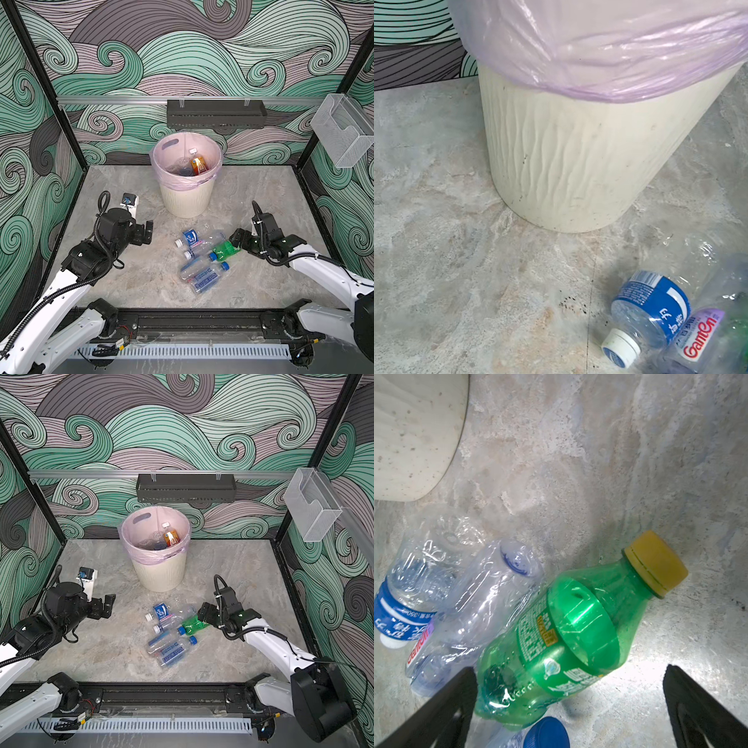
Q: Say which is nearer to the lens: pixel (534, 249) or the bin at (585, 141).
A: the bin at (585, 141)
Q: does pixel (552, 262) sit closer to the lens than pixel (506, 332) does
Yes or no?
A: no
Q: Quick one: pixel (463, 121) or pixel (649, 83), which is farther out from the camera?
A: pixel (463, 121)
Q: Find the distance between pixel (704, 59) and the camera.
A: 8.2 in
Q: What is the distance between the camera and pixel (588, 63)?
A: 8.1 in
